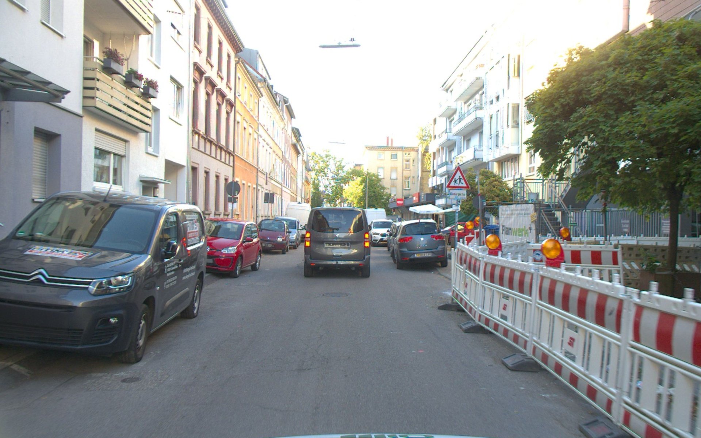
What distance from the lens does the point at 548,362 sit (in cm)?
604

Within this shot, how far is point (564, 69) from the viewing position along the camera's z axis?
1253 centimetres

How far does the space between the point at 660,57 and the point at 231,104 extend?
25.5 meters

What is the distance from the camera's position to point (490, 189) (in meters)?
26.2

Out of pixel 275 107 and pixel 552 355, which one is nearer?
pixel 552 355

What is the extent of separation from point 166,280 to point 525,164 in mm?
29211

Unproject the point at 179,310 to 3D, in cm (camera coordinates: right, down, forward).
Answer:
(-250, 128, 833)

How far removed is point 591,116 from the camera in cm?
1052

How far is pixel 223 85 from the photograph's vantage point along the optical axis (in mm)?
30782

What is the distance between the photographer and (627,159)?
9.88 meters

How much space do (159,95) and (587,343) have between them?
1755cm

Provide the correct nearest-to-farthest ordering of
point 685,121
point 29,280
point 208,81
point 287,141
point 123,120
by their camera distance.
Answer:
1. point 29,280
2. point 685,121
3. point 123,120
4. point 208,81
5. point 287,141

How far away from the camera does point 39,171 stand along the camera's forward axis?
12107mm

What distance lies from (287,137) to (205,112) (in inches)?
1778

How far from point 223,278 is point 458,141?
39.5 m

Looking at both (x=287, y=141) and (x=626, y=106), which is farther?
(x=287, y=141)

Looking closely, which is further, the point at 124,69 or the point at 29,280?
the point at 124,69

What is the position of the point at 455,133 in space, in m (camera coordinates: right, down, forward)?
(8.27, -6.50, 48.90)

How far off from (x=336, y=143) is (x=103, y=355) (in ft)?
130

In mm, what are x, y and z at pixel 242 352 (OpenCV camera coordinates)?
(-1353, 1548, 7017)

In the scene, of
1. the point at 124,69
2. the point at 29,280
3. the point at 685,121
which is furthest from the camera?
the point at 124,69

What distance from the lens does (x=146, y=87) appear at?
661 inches

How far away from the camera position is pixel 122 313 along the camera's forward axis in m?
6.04
